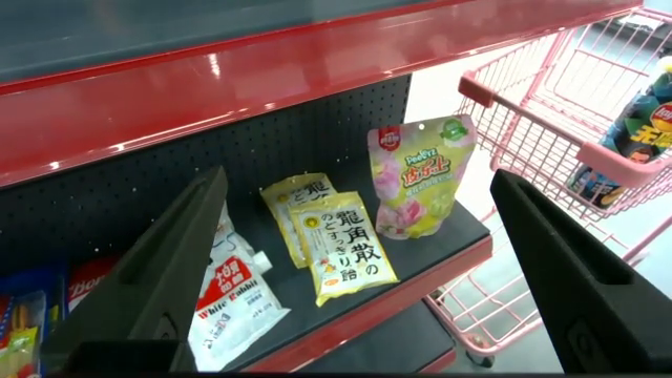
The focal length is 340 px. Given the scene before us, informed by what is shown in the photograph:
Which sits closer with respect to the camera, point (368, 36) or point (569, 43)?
point (368, 36)

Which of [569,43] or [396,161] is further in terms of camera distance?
[569,43]

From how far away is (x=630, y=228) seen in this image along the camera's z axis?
4.379 ft

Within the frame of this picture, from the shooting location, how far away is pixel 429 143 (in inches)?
20.34

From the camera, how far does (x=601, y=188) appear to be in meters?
0.499

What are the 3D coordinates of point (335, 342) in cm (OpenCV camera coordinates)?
(-0.1, 22.0, 51.5)

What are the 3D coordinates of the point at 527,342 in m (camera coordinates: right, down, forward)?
(0.559, 0.429, 1.000)

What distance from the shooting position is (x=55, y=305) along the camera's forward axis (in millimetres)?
487

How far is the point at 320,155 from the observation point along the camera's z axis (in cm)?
69.3

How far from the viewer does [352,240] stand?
1.862 ft

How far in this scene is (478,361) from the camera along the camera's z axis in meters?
0.924

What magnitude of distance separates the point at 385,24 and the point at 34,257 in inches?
24.31

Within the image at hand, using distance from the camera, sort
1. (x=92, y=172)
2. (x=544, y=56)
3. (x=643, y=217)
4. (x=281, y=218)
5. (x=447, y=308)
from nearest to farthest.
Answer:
(x=92, y=172) → (x=281, y=218) → (x=544, y=56) → (x=447, y=308) → (x=643, y=217)

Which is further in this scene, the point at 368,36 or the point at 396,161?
the point at 396,161

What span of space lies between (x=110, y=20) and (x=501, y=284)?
1183 millimetres

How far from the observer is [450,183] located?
55.8 cm

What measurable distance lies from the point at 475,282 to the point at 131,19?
1.110 m

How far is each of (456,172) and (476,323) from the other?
20.27 inches

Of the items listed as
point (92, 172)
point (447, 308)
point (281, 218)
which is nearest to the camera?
point (92, 172)

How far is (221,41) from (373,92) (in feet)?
1.712

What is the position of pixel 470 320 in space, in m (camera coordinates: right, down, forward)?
(0.382, 0.354, 0.973)

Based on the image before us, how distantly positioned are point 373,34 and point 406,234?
430 millimetres

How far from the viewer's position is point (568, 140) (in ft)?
1.537
